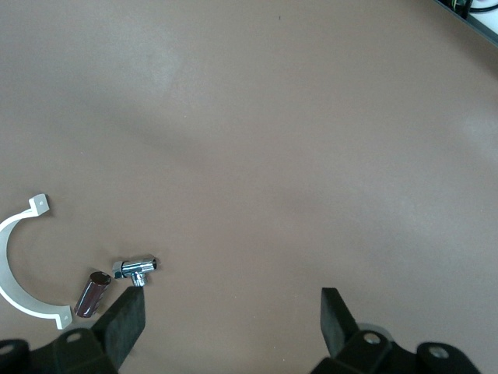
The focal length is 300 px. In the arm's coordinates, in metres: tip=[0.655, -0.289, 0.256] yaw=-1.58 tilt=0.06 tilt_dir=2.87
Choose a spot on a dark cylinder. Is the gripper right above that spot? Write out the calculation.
Dark cylinder: at (92, 294)
Where the gripper would land: (247, 207)
Offset right in the image ≈ -0.223 m
Offset up in the image ≈ -0.118 m
Image right, in the arm's axes = (cos(yaw), sin(yaw)) = (cos(-1.58), sin(-1.58)) = (-0.009, -1.000)
Image up, in the arm's axes = (-sin(yaw), cos(yaw)) = (1.000, -0.009)
Move = offset right * image right + offset up * image up = -0.223 * (-0.009, -1.000) + (-0.118) * (1.000, -0.009) = (-0.116, 0.224) m
New position = tip + move = (0.655, -0.289) + (-0.116, 0.224) = (0.539, -0.065) m
Distance to move = sqrt((-0.116)^2 + 0.224^2) = 0.252 m
Lined up (within 0.02 m)? 0.252 >= 0.02, so no
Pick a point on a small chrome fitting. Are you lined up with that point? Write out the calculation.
Small chrome fitting: at (135, 269)
Where the gripper would land: (247, 207)
Offset right in the image ≈ -0.159 m
Offset up in the image ≈ -0.082 m
Image right, in the arm's axes = (cos(yaw), sin(yaw)) = (cos(-1.58), sin(-1.58)) = (-0.009, -1.000)
Image up, in the arm's axes = (-sin(yaw), cos(yaw)) = (1.000, -0.009)
Move = offset right * image right + offset up * image up = -0.159 * (-0.009, -1.000) + (-0.082) * (1.000, -0.009) = (-0.081, 0.160) m
New position = tip + move = (0.655, -0.289) + (-0.081, 0.160) = (0.574, -0.129) m
Distance to move = sqrt((-0.081)^2 + 0.160^2) = 0.179 m
Lined up (within 0.02 m)? 0.179 >= 0.02, so no
